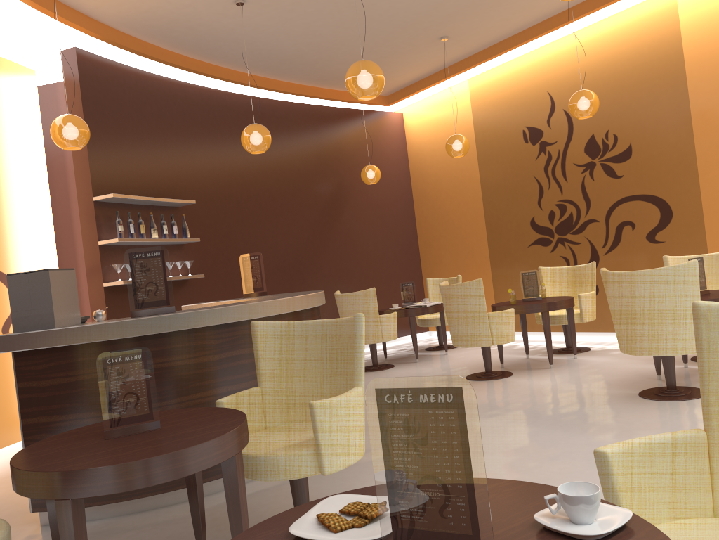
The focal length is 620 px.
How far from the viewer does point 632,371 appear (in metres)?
5.76

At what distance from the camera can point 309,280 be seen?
29.6ft

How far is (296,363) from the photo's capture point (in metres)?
3.31

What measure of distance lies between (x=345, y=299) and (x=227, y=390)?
3805mm

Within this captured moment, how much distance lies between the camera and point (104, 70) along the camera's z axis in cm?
660

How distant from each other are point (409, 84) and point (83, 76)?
16.1 feet

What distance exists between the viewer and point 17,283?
11.7 feet

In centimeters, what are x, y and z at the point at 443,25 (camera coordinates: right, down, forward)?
(100, -290, 739)

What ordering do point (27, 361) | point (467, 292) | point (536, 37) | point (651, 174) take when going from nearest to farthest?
point (27, 361)
point (467, 292)
point (651, 174)
point (536, 37)

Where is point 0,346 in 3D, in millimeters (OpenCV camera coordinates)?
(-1991, 426, 3452)

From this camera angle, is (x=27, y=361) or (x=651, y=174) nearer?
(x=27, y=361)

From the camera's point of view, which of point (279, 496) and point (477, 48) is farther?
point (477, 48)

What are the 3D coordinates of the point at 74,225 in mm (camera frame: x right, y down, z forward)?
(-3283, -513, 7162)

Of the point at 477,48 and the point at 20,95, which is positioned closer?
the point at 20,95

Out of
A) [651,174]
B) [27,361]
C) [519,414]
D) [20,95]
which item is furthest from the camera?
[651,174]

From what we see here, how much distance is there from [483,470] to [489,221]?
8393 mm

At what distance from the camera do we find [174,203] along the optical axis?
7085mm

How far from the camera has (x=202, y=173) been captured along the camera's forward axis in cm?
776

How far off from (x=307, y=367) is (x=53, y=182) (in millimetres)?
5315

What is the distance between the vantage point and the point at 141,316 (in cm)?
373

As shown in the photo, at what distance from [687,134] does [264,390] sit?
580 centimetres

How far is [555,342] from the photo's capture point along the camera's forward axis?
8.20 m

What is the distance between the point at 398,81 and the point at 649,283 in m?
5.93
